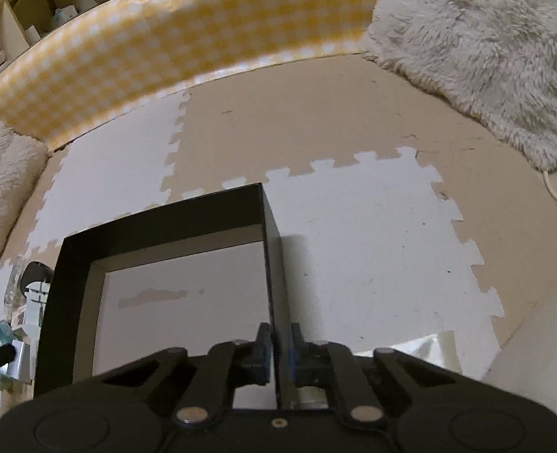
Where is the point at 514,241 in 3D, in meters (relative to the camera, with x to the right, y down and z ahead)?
(0.223, 0.008, 0.217)

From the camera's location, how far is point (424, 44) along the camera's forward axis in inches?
12.21

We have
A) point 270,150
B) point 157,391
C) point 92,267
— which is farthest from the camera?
point 270,150

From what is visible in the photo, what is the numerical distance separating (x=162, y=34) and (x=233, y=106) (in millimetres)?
190

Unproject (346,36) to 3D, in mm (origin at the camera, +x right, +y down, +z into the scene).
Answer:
(121, -351, 454)

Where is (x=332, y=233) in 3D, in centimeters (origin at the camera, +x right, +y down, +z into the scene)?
(4.8, 0.6, 26.1)

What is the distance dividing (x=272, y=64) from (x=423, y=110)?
28.6 centimetres

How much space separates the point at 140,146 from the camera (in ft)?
1.396

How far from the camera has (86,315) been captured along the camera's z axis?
0.239 metres

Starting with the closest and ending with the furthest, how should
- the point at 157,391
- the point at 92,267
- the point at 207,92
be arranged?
the point at 157,391 < the point at 92,267 < the point at 207,92

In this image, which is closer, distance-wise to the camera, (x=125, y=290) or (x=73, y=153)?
(x=125, y=290)

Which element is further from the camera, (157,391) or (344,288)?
(344,288)

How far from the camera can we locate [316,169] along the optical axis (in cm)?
31.0

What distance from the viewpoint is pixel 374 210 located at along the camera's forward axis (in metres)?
0.266

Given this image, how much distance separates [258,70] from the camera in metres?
0.490

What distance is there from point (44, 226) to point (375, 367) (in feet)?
1.690

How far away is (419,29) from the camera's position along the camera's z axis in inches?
12.04

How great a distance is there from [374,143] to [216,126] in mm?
219

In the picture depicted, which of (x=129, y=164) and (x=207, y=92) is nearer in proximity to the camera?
(x=129, y=164)

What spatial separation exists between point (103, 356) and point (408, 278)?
28.6 cm

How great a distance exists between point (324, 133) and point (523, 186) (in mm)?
246

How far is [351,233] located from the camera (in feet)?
0.843

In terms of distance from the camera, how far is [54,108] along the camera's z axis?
0.457m
